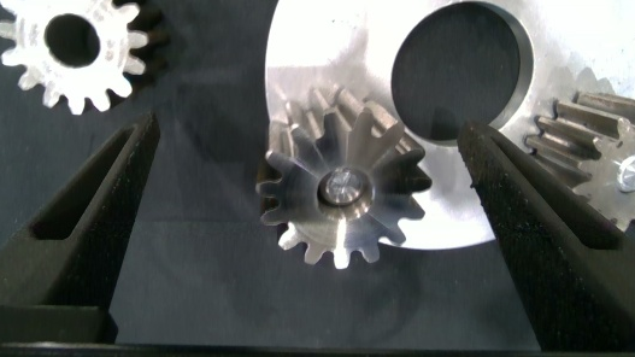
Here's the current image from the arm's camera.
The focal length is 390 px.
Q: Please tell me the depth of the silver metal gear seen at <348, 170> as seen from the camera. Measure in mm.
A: About 112 millimetres.
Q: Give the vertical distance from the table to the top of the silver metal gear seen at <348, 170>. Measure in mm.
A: About 39 millimetres.
